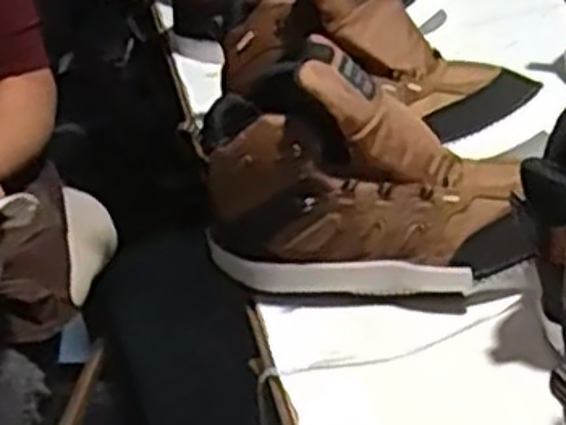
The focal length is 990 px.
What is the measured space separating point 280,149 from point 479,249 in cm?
14.7

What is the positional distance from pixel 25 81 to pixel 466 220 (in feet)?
1.97

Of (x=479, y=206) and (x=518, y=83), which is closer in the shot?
(x=479, y=206)

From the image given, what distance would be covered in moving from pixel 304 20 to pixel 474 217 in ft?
0.73

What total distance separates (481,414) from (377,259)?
0.13 metres

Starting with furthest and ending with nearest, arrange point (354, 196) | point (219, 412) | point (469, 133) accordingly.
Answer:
point (219, 412)
point (469, 133)
point (354, 196)

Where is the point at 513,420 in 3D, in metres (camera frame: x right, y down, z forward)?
(0.130, 0.118, 0.556)

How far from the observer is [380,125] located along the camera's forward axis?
636 millimetres

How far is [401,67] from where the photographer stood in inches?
31.77

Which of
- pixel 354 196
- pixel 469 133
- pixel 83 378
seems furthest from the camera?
pixel 83 378

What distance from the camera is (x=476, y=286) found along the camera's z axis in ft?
2.10

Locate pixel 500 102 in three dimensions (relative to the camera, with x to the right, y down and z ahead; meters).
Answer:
(0.170, -0.086, 0.763)

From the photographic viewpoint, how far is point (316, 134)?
64.5 centimetres

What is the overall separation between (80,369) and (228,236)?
0.91 m

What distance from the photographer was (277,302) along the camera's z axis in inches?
26.77

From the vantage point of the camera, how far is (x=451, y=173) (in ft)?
2.17

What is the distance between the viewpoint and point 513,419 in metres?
0.56

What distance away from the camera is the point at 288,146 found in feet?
2.06

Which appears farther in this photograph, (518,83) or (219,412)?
(219,412)

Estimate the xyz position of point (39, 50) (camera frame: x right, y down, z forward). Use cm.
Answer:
(-27.0, -18.0, 112.4)

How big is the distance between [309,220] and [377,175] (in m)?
0.05

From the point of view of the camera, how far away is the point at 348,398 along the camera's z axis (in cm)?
59.0

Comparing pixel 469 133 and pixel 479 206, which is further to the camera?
pixel 469 133
